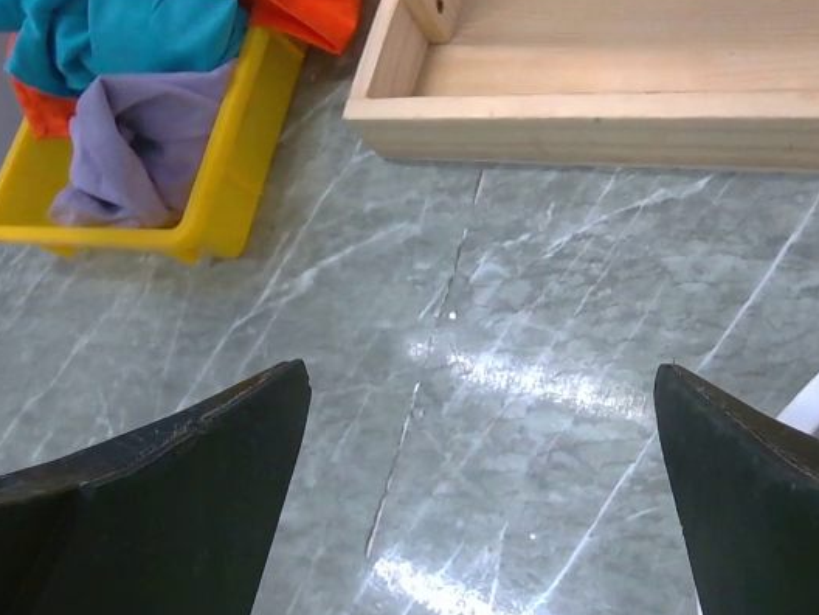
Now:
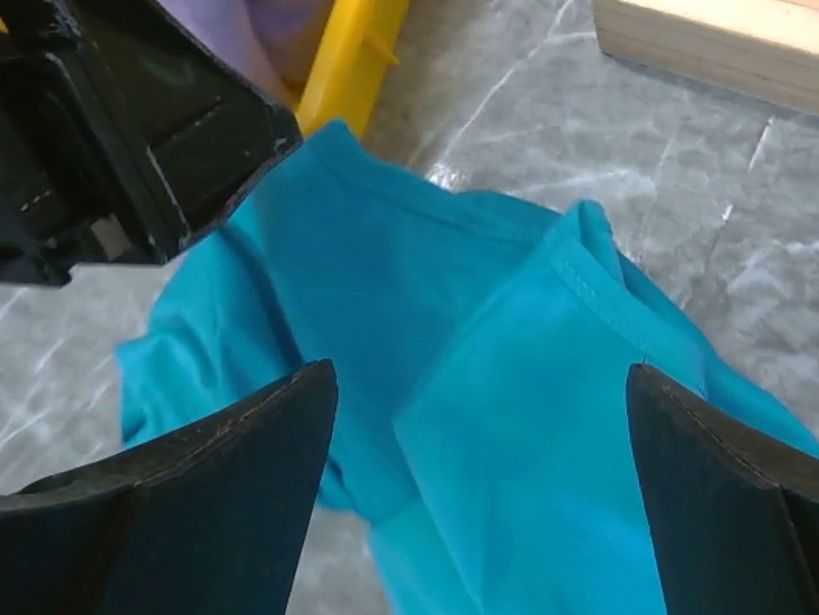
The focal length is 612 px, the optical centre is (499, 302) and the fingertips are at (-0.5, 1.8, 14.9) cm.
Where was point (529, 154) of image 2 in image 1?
[345, 230]
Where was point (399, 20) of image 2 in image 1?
[264, 171]
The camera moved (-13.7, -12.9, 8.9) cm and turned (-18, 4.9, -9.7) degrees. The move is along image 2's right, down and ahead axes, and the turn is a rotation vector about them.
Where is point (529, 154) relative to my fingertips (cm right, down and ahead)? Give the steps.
Same point in image 1: (345, 230)
Lens distortion: small
Without the rotation = (345, 230) rotated by (18, -4.9, 9.7) degrees = (303, -18)
Parallax in x = 303 - 529 = -226 px
Pixels from centre = 303 - 499 = -196 px
Depth = (focal length × move right - pixels from centre × move ahead) / parallax = (612 × (-13.7) - (-196) × 8.9) / (-226) = (-8384.4 - (-1744.4)) / (-226) = -6640 / (-226) = 29.4 cm
Right of the camera = (x - centre x) × depth / focal length = (529 - 499) × 29.4 / 612 = 1.4 cm
Down from the camera = (y - centre y) × depth / focal length = (154 - 302) × 29.4 / 612 = -7.1 cm
Offset = (right, down, depth) - fingertips = (1.4, -7.1, 29.4) - (-0.5, 1.8, 14.9) = (1.9, -8.9, 14.5) cm
Between the fingers? no
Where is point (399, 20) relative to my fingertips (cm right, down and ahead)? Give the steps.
Same point in image 1: (264, 171)
Lens distortion: small
Without the rotation = (264, 171) rotated by (18, -4.9, 9.7) degrees = (211, -115)
Parallax in x = 211 - 399 = -188 px
Pixels from centre = 211 - 499 = -288 px
Depth = (focal length × move right - pixels from centre × move ahead) / parallax = (612 × (-13.7) - (-288) × 8.9) / (-188) = (-8384.4 - (-2563.2)) / (-188) = -5821.2 / (-188) = 31.0 cm
Right of the camera = (x - centre x) × depth / focal length = (399 - 499) × 31.0 / 612 = -5.1 cm
Down from the camera = (y - centre y) × depth / focal length = (20 - 302) × 31.0 / 612 = -14.3 cm
Offset = (right, down, depth) - fingertips = (-5.1, -14.3, 31.0) - (-0.5, 1.8, 14.9) = (-4.6, -16.1, 16.1) cm
Between the fingers? no
